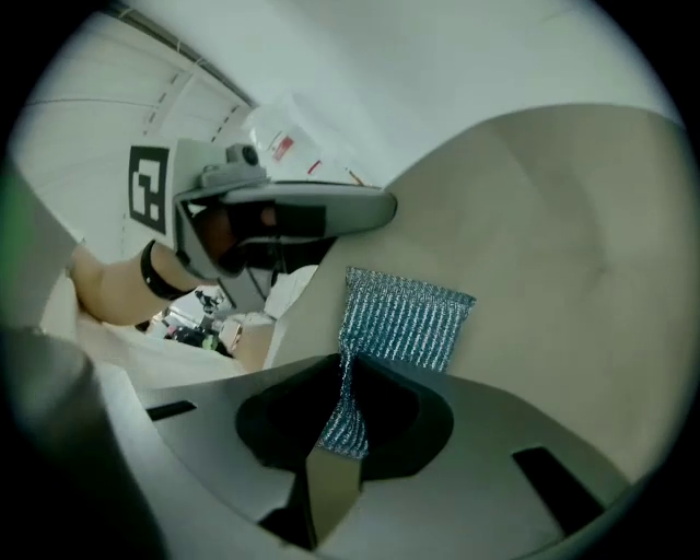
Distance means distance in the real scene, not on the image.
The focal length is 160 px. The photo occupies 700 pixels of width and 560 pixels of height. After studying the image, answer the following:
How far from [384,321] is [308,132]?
3.701ft

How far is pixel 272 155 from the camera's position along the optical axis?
2.586 ft

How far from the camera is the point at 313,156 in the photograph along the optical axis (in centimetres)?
82.8

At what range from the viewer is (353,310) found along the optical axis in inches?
4.59

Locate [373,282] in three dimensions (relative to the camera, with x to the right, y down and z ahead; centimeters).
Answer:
(1.6, 0.4, 11.7)

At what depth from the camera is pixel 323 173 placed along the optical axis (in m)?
0.87

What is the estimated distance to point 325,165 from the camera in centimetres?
86.0

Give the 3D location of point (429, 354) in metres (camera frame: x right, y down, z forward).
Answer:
(0.053, 0.053, 0.100)

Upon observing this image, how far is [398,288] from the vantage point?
0.11 metres

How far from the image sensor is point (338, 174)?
89.1 cm

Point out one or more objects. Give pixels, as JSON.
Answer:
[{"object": "blue-silver mesh scrubber", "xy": [405, 318]}]

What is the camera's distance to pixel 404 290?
0.365 ft
